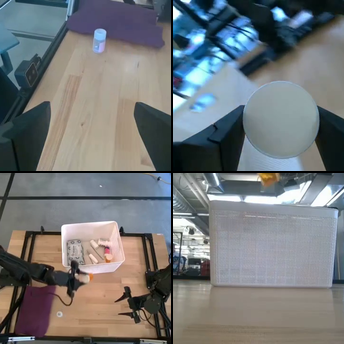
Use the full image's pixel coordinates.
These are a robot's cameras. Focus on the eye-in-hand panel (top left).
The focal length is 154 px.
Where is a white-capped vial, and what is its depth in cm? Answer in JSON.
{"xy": [99, 40], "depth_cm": 41.1}
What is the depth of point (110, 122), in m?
0.305
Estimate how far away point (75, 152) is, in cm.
26.7
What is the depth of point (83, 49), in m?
0.460
